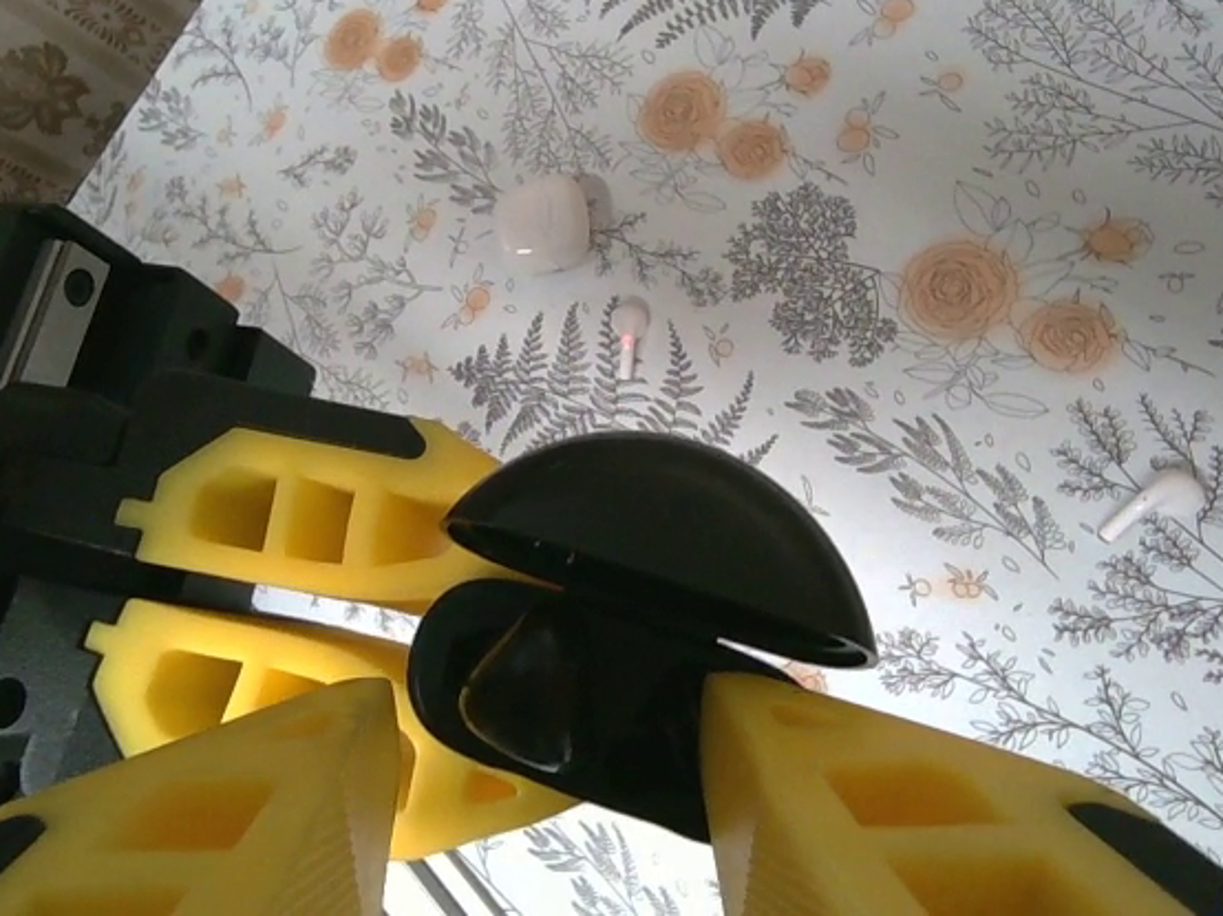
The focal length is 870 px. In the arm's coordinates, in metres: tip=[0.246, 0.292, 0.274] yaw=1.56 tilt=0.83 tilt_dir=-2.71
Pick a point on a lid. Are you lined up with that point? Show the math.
Lid: at (656, 524)
Going straight down, the gripper lands at: (549, 714)
Gap right in the picture ≈ 0.015 m
Gap up in the picture ≈ 0.019 m
Picture right, in the arm's axes = (cos(yaw), sin(yaw)) = (cos(1.56), sin(1.56)) = (0.011, 1.000)
Picture up, in the arm's axes = (-sin(yaw), cos(yaw)) = (-1.000, 0.011)
Move = gap right × picture right + gap up × picture up = 0.015 × (0.011, 1.000) + 0.019 × (-1.000, 0.011) = (-0.019, 0.015) m
Target = tip + move = (0.246, 0.292) + (-0.019, 0.015) = (0.227, 0.307) m
Length of the move = √((-0.019)² + 0.015²) = 0.024 m
Lined up (within 0.02 m)? 0.024 ≥ 0.02, so no
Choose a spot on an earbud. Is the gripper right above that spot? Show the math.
Earbud: at (1177, 495)
Going straight down, the gripper lands at: (549, 714)
Gap right in the picture ≈ 0.113 m
Gap up in the picture ≈ 0.051 m
Picture right, in the arm's axes = (cos(yaw), sin(yaw)) = (cos(1.56), sin(1.56)) = (0.011, 1.000)
Picture up, in the arm's axes = (-sin(yaw), cos(yaw)) = (-1.000, 0.011)
Move = gap right × picture right + gap up × picture up = 0.113 × (0.011, 1.000) + 0.051 × (-1.000, 0.011) = (-0.050, 0.114) m
Target = tip + move = (0.246, 0.292) + (-0.050, 0.114) = (0.196, 0.406) m
Length of the move = √((-0.050)² + 0.114²) = 0.124 m
Lined up (within 0.02 m)? 0.124 ≥ 0.02, so no
